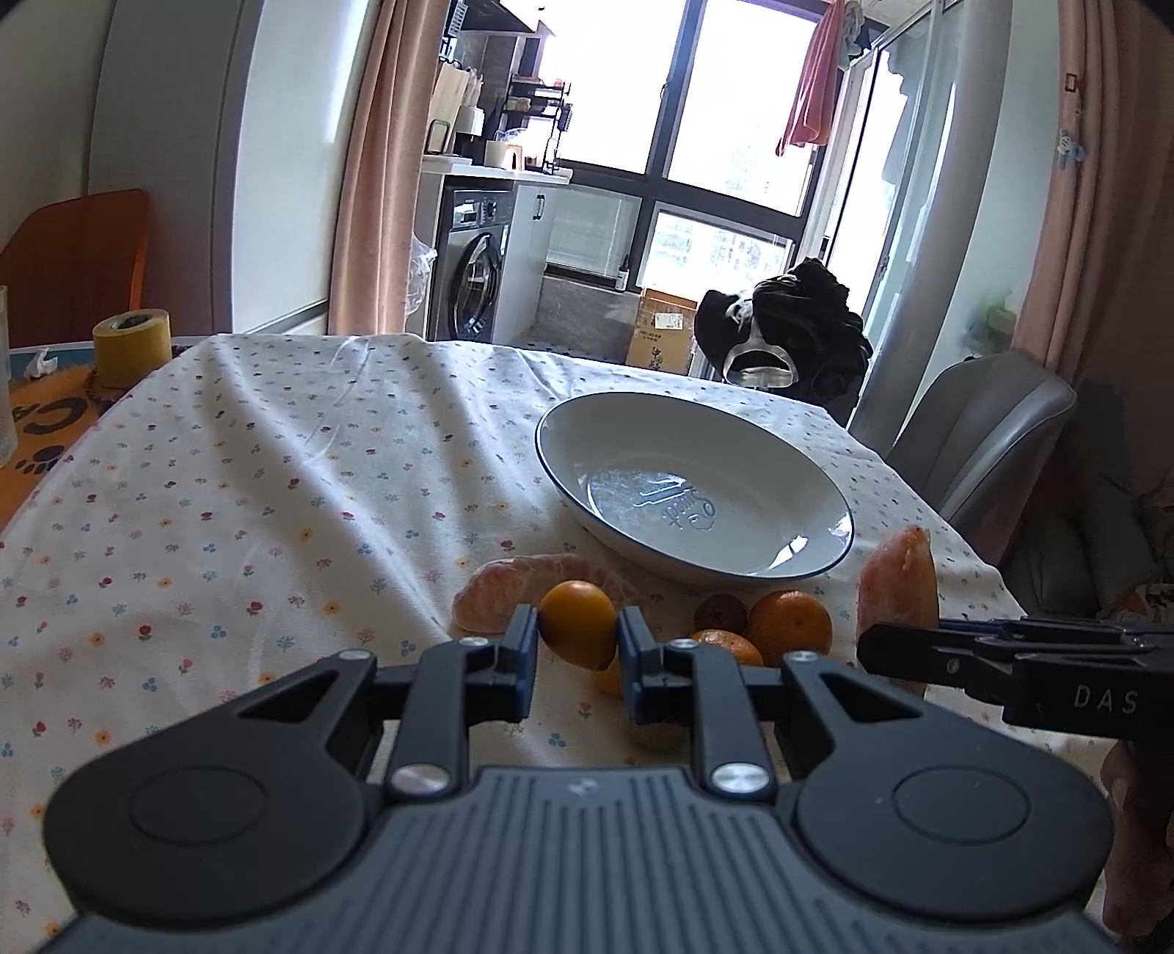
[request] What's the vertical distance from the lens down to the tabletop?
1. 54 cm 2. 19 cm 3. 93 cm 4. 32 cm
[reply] 2
